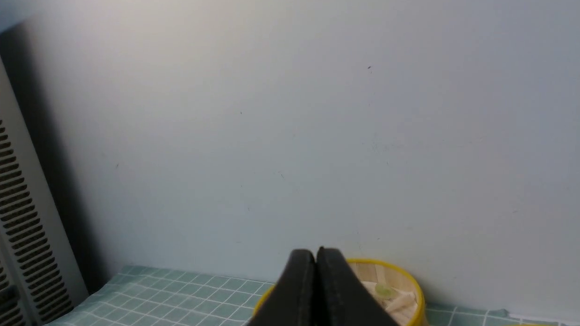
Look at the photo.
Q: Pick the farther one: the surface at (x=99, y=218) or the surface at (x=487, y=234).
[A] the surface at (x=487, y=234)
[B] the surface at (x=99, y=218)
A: [B]
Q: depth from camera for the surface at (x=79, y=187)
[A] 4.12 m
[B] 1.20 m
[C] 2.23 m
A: [B]
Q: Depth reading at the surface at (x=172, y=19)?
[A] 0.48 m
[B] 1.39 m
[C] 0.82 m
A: [C]
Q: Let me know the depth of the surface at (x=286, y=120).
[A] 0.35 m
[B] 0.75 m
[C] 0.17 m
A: [B]
